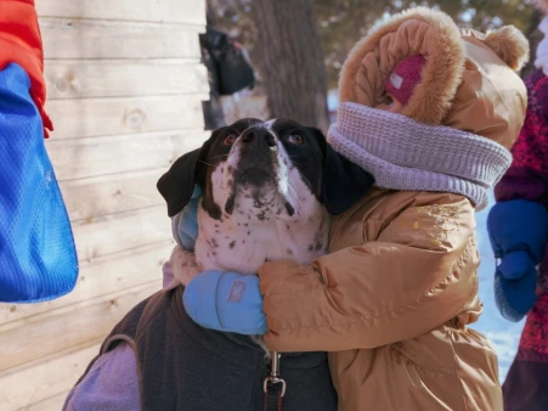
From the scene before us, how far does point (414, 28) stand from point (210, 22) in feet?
18.6

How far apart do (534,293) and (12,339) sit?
6.54 ft

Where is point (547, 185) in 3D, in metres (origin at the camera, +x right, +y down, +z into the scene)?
(1.04, -0.08, 2.85)

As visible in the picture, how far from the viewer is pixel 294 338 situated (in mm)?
1899

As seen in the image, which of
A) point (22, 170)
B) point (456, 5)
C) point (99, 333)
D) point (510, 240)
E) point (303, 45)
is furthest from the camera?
point (456, 5)

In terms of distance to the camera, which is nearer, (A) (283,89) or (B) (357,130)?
(B) (357,130)

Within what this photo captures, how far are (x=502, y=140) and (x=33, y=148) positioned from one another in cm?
131

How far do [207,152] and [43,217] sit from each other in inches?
24.4

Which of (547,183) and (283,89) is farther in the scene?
(283,89)

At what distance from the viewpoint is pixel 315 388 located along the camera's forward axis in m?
2.06

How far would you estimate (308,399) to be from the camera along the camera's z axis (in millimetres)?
2038

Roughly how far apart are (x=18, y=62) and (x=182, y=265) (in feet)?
2.50

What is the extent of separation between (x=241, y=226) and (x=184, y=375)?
1.46 ft

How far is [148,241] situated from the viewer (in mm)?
3482

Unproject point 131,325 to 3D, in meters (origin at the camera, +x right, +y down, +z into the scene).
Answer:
(-0.43, 0.36, 2.29)

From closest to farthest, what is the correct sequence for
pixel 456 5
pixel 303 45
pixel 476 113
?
pixel 476 113 < pixel 303 45 < pixel 456 5

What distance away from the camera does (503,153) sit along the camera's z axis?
2.20m

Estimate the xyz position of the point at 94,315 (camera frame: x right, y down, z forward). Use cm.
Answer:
(-78, 47, 330)

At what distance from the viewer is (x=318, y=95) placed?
722 cm

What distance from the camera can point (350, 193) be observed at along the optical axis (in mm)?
2159

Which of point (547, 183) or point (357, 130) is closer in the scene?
point (357, 130)

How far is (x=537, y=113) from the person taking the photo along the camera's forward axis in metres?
2.79

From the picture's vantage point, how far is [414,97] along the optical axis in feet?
7.03
